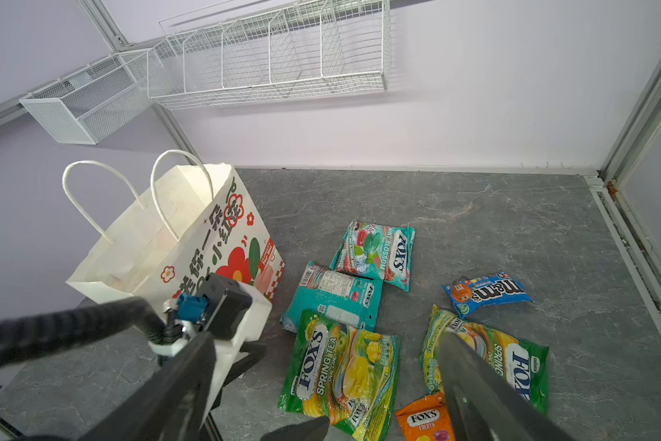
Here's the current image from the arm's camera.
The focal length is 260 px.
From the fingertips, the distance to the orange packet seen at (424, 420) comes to 35.9 cm.
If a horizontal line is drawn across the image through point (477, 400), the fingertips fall above it.
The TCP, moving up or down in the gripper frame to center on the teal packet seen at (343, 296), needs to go 27.3 cm down.
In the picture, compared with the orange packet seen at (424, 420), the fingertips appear higher.
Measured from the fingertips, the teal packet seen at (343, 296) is 39.5 cm away.
